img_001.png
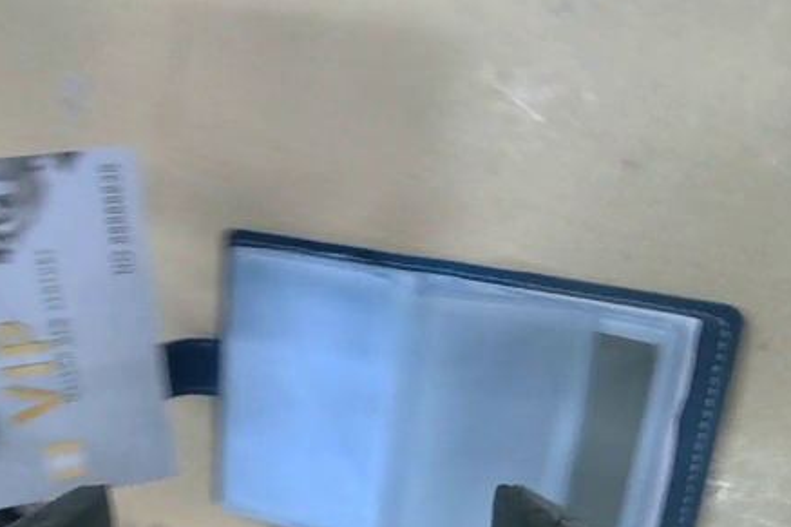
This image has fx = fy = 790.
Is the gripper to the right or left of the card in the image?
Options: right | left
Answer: right
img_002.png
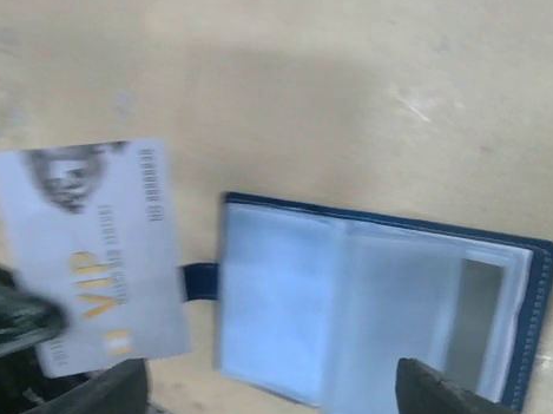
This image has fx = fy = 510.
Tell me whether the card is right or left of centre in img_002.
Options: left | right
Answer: left
